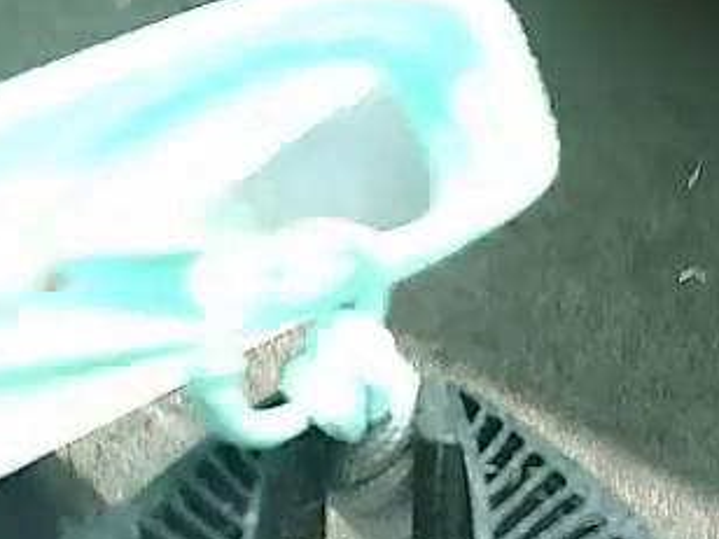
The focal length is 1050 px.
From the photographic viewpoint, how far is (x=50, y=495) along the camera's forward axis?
0.279m

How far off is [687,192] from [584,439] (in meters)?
0.081

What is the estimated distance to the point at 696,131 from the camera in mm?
313

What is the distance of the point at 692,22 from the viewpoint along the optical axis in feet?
1.066

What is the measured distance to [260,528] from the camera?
109 millimetres

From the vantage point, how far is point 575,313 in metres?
0.297

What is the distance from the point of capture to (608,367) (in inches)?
11.48

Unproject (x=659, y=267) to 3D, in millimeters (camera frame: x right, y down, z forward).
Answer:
(87, -1, 300)

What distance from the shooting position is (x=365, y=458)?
0.408ft

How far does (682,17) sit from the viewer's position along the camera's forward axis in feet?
1.068

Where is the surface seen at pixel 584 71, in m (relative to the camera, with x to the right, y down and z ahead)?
(0.069, -0.061, 0.320)

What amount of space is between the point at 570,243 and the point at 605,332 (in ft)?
0.092

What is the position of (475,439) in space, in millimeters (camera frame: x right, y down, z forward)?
(13, 19, 117)

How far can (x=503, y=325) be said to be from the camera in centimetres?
29.6
